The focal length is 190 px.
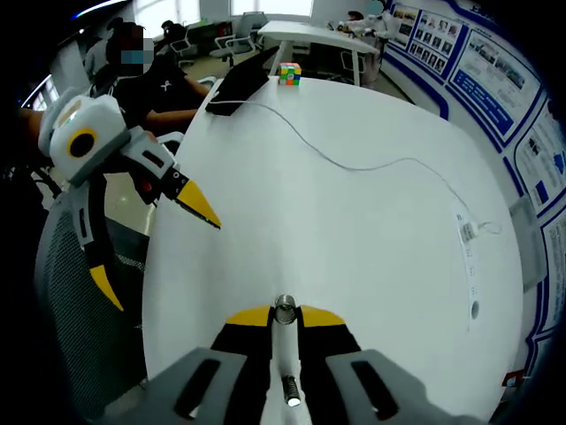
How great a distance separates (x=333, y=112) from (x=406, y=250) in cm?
33.6

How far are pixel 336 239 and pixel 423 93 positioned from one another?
2.921 metres

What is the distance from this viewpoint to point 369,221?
26.1 cm

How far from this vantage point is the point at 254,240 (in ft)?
0.781

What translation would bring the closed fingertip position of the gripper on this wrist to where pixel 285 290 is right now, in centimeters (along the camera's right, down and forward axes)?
(-0.6, 2.5, 8.9)

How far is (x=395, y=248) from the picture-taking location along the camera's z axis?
0.246 meters

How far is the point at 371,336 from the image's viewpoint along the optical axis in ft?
0.627

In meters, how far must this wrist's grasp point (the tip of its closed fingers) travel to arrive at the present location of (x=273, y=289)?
0.093

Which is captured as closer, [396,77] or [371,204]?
[371,204]

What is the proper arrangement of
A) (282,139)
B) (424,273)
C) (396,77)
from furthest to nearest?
(396,77) > (282,139) > (424,273)

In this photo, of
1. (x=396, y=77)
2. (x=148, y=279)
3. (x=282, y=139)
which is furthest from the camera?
(x=396, y=77)

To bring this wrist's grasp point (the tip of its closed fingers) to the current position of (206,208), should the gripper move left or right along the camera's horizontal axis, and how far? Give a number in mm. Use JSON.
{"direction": "left", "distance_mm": 73}

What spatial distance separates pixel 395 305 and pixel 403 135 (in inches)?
15.83

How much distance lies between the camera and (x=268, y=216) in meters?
0.254

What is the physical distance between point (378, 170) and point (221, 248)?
29.6 cm

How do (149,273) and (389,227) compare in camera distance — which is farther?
(389,227)

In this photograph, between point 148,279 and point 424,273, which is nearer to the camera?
point 148,279

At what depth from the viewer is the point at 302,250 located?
237 millimetres

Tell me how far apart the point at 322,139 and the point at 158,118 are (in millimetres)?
646

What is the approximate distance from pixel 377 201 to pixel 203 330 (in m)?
0.313

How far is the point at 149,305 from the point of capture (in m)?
0.185

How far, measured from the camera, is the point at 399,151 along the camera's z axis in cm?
34.1

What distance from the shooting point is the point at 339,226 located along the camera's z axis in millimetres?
254

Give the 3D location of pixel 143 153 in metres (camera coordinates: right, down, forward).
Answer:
(-0.131, -0.060, 0.127)

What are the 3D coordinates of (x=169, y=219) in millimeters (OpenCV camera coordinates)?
(-176, 0, 241)

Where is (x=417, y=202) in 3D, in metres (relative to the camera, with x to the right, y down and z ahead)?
(0.245, -0.031, 0.286)

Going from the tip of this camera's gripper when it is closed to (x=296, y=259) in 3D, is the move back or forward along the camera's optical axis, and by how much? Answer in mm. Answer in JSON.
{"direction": "forward", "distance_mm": 106}
